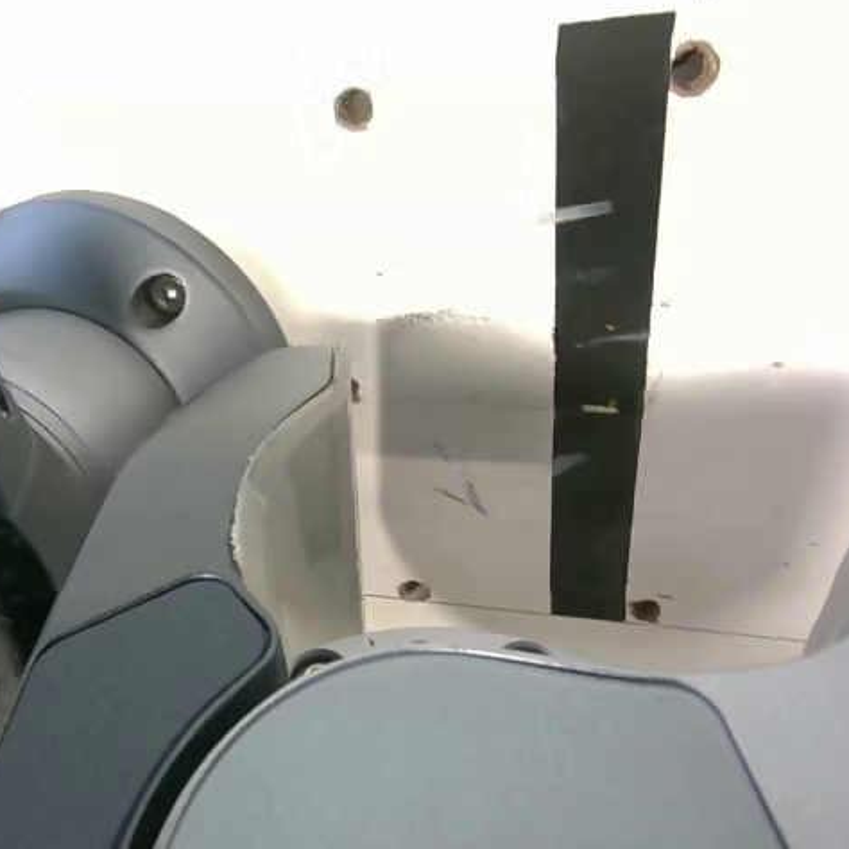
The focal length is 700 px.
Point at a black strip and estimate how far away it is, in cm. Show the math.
Position in the image: (608, 314)
Edge pixels: (556, 310), (649, 317)
Size in the image = sqrt((649 - 556)**2 + (317 - 310)**2) = 93 px
Real size ~ 2.0 cm
Distance = focal length * real size / size in the image = 700 * 2.0 / 93 = 15.1 cm
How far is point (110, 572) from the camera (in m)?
0.076
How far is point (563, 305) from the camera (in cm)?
15.8
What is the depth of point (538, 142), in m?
0.142
